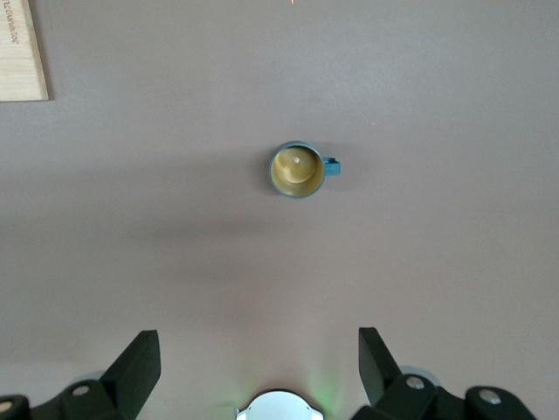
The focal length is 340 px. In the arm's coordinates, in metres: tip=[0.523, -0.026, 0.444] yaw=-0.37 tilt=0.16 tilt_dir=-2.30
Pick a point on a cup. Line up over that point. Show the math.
Cup: pixel (300, 170)
Where the gripper would land: (286, 180)
Gap right in the picture ≈ 0.023 m
Gap up in the picture ≈ 0.018 m
Picture right, in the arm's axes = (cos(yaw), sin(yaw)) = (cos(-0.37), sin(-0.37)) = (0.932, -0.362)
Picture up, in the arm's axes = (-sin(yaw), cos(yaw)) = (0.362, 0.932)
Move = gap right × picture right + gap up × picture up = 0.023 × (0.932, -0.362) + 0.018 × (0.362, 0.932) = (0.028, 0.008) m
New position = tip + move = (0.523, -0.026) + (0.028, 0.008) = (0.551, -0.018) m
Distance to move = √(0.028² + 0.008²) = 0.029 m
Lined up before moving (within 0.02 m)? 0.029 ≥ 0.02, so no
